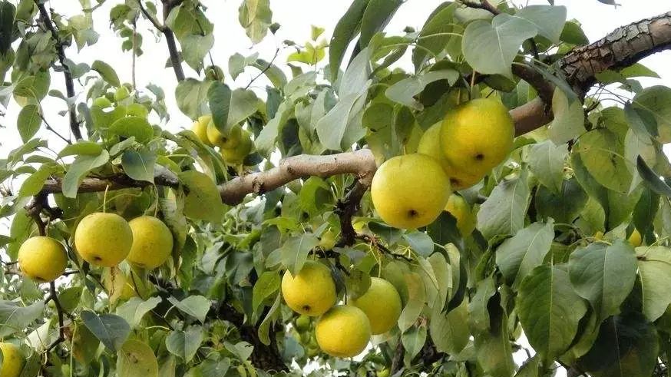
| the spot at x=530, y=250 depth (from camera) | 102.9 cm |
| depth of the ripe yellow pear at x=410, y=190 | 99.7 cm |
| lens-to-spot at x=387, y=178 distance | 101.8 cm |
| the spot at x=571, y=339 camera range | 99.2 cm |
| the spot at x=434, y=113 depth (from camera) | 103.0 cm |
| distance between the spot at x=387, y=178 and the ripe yellow pear at x=410, y=190 | 3.2 cm |
